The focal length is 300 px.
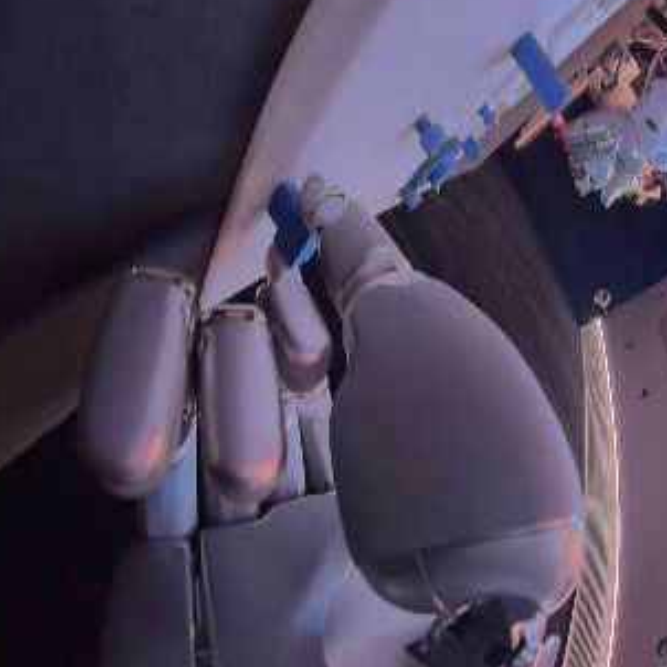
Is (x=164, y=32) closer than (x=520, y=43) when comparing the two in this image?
Yes

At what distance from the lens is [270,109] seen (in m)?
0.08

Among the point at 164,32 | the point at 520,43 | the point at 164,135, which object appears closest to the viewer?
the point at 164,32

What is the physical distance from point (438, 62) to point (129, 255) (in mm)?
128

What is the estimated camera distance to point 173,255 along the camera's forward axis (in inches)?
4.64

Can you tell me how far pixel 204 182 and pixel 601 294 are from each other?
3.20 metres

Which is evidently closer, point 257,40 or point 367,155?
point 257,40

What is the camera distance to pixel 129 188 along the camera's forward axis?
73mm

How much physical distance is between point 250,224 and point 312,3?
8.5 cm

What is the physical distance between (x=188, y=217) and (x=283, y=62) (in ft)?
0.20

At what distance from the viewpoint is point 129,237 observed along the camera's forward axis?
8.9cm

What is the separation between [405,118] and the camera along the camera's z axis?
0.374 ft

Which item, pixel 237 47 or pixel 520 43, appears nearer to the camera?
pixel 237 47

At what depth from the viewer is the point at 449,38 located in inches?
3.00

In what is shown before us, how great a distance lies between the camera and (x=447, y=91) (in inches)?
4.62

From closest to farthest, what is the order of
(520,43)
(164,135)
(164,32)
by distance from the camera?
(164,32), (164,135), (520,43)

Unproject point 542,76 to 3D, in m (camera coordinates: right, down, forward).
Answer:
(0.105, -0.105, 0.106)

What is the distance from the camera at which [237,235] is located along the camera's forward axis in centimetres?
13.3

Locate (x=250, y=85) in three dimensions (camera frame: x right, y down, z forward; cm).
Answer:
(-2.5, -5.8, 7.5)

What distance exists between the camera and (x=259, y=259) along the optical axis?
180mm

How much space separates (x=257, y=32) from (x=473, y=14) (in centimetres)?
7.0

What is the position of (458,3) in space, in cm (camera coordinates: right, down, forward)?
(3.5, -7.7, 6.1)

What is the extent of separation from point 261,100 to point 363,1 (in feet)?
0.14
